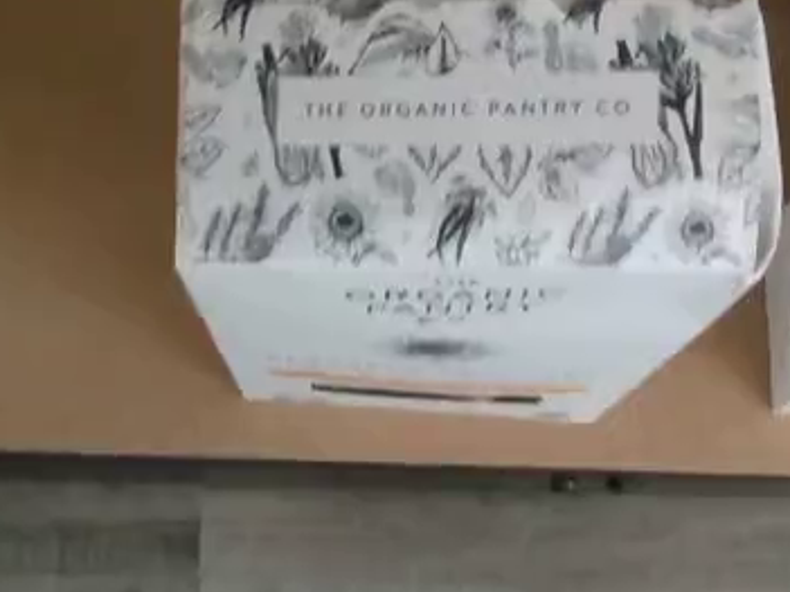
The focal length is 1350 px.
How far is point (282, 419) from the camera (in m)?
0.457
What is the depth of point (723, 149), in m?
0.272
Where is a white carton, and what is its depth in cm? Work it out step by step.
Location: (464, 199)
Edge pixels: (179, 185), (777, 214)
Span in the image = √((777 − 179)² + (214 − 185)²) = 599 px
Real span ≈ 12.2 cm
Distance from the camera = focal length × real span ÷ span in the image = 1350 × 12.2 ÷ 599 = 27.5 cm
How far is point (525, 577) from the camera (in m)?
0.519
